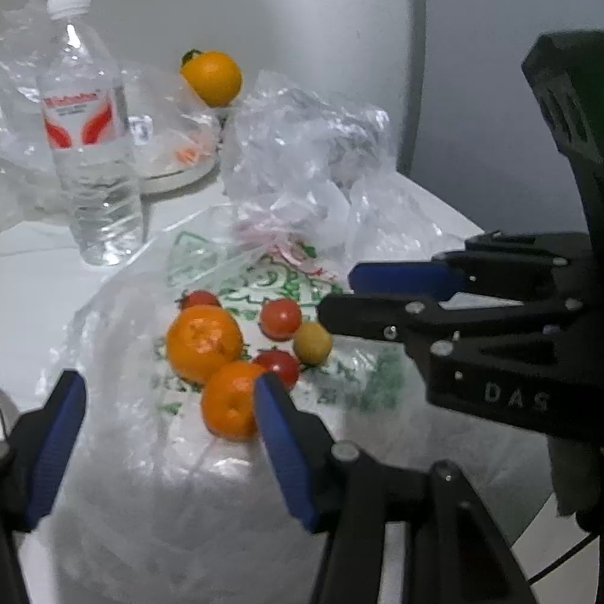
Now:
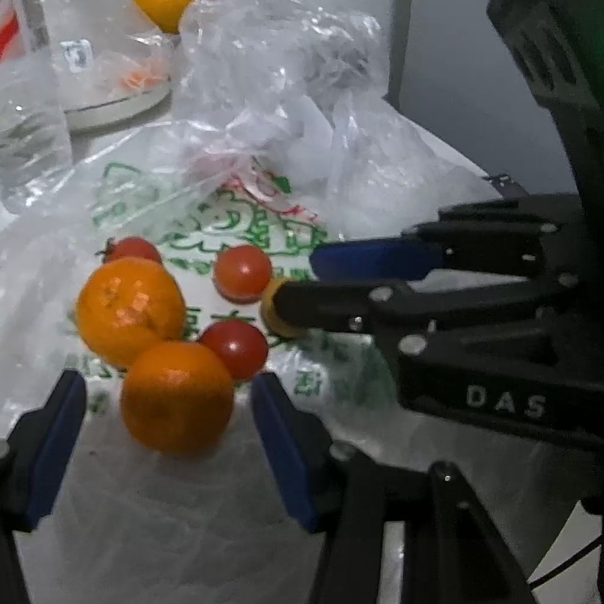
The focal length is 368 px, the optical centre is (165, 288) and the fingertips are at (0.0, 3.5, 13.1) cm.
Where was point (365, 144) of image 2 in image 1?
[375, 216]
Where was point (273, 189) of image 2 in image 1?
[303, 255]
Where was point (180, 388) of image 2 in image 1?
[245, 392]
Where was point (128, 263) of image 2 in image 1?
[202, 308]
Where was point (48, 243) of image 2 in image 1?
[138, 293]
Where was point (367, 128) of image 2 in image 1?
[376, 203]
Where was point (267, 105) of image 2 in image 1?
[300, 190]
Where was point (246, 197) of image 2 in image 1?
[282, 261]
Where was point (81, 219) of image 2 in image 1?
[162, 276]
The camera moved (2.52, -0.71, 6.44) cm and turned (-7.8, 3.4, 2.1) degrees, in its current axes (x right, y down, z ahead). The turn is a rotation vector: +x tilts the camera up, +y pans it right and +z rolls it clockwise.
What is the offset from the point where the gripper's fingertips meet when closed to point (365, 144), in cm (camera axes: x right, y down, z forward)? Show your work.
Same point in image 1: (375, 216)
Lens distortion: too large to triangulate
Depth ≈ 20.3 cm
Right of the camera ≈ 13.1 cm
Down from the camera ≈ -9.4 cm
Offset = (right, down, depth) − fingertips = (13.1, -9.4, 20.3) − (0.0, 3.5, 13.1) = (13.1, -12.9, 7.2) cm
Between the fingers? no
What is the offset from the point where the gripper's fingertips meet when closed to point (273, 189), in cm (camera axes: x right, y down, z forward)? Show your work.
Same point in image 1: (303, 255)
Lens distortion: too large to triangulate
Depth ≈ 20.2 cm
Right of the camera ≈ 6.3 cm
Down from the camera ≈ -5.7 cm
Offset = (right, down, depth) − fingertips = (6.3, -5.7, 20.2) − (0.0, 3.5, 13.1) = (6.3, -9.2, 7.1) cm
Between the fingers? no
